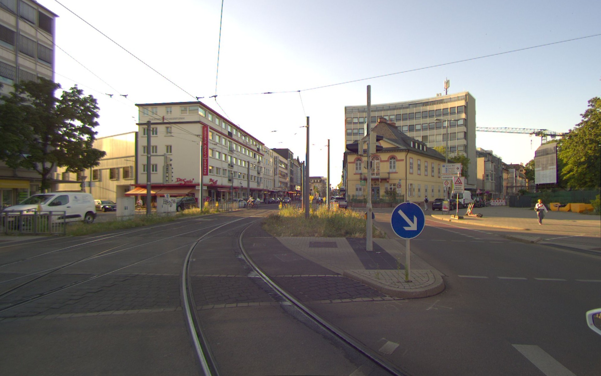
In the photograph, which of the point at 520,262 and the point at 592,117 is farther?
the point at 592,117

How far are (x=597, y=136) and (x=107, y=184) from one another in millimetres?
77563

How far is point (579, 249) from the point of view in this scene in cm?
936

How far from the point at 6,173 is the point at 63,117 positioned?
26.2 feet

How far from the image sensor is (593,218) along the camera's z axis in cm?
2384

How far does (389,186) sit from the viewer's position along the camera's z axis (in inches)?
2024

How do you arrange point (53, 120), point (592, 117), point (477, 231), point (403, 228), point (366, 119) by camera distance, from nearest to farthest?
1. point (403, 228)
2. point (366, 119)
3. point (477, 231)
4. point (53, 120)
5. point (592, 117)

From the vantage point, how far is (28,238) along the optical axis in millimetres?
11057

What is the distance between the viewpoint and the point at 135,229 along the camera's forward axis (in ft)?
47.6

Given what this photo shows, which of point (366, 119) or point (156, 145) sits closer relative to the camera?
point (366, 119)

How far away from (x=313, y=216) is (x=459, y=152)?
71896 mm

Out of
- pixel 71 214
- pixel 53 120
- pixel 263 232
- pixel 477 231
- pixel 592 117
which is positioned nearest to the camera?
pixel 263 232

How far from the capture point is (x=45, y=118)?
2562 cm

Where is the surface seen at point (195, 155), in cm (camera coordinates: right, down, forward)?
(-1672, -517, 4793)

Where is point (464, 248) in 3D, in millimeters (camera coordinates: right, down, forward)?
(4837, 1673, 9215)

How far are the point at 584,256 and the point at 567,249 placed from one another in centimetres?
104

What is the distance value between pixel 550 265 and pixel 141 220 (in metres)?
18.9

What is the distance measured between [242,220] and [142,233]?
721 cm

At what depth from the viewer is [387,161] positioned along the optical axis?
5048cm

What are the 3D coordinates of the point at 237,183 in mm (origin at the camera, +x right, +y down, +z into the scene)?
(-13967, -1365, 65851)

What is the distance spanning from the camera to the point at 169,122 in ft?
159

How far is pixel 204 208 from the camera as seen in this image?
93.1 ft

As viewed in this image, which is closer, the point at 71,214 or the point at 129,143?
the point at 71,214
